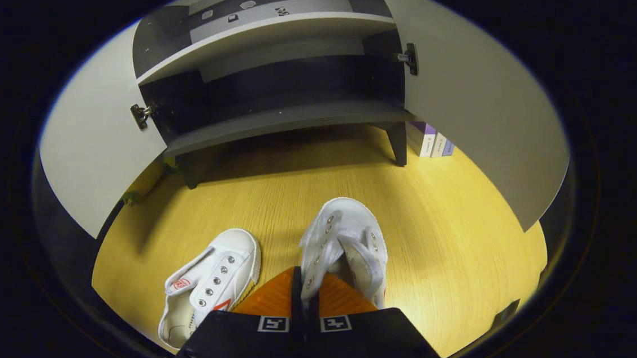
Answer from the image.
Operator: Please tell me the depth of the spot at (195, 164) as seen from the camera. I need it in m.
Robot: about 0.356 m
Operator: For this image, is the camera closer to the spot at (278, 249) or not, when compared with the spot at (300, 145)? Answer yes or no.
Robot: yes
Operator: what is distance between the spot at (278, 249) and the spot at (308, 301)
I need it in m.
Robot: about 0.154 m
Operator: What's the camera depth reading for the spot at (300, 180), in m?
Robot: about 0.339 m
